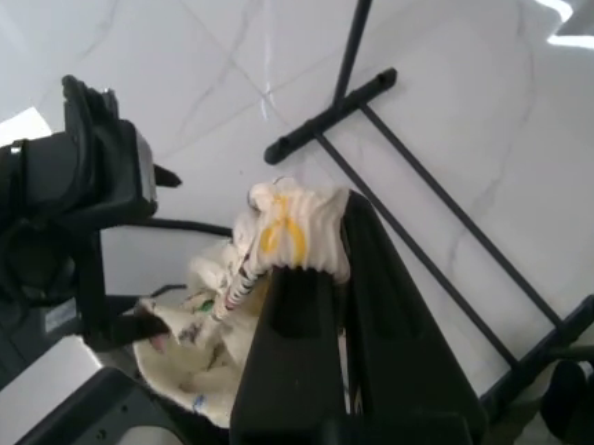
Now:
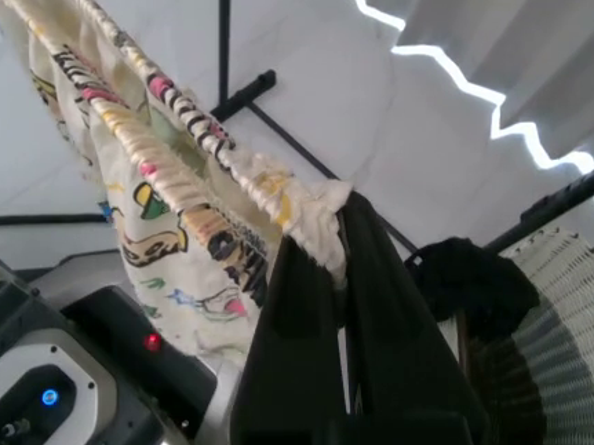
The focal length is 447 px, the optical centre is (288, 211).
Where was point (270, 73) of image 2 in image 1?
[391, 72]
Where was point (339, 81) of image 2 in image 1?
[470, 86]
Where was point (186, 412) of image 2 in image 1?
out of view
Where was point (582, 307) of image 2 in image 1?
out of view
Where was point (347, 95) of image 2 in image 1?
[478, 103]
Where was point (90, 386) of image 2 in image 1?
out of view
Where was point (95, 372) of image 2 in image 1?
out of view
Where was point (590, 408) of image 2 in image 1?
out of view
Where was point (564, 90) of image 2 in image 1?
out of view
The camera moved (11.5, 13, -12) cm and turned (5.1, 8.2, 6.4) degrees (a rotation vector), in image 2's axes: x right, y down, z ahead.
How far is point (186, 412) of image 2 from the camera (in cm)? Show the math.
Match in image 1: out of view, so can't triangulate
Depth by eye ≈ 70.6 cm
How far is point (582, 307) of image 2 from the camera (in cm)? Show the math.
Match in image 1: out of view, so can't triangulate
Depth by eye ≈ 76.3 cm
